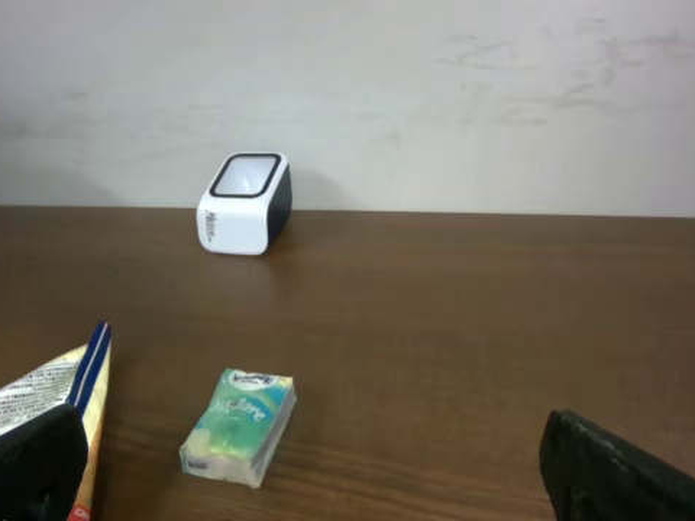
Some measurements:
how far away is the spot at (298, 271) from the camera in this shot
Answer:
About 511 mm
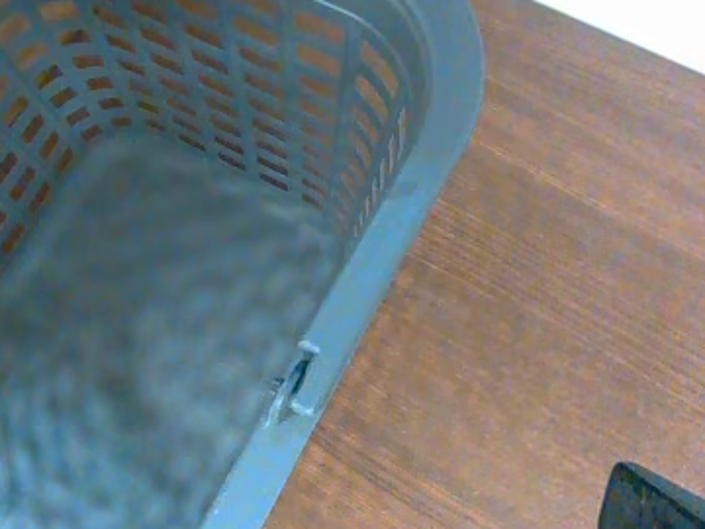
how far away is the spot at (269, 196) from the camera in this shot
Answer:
About 486 mm
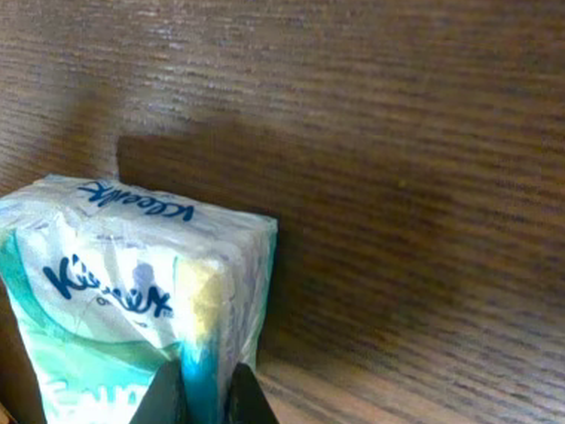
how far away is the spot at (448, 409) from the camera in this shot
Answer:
About 87 mm
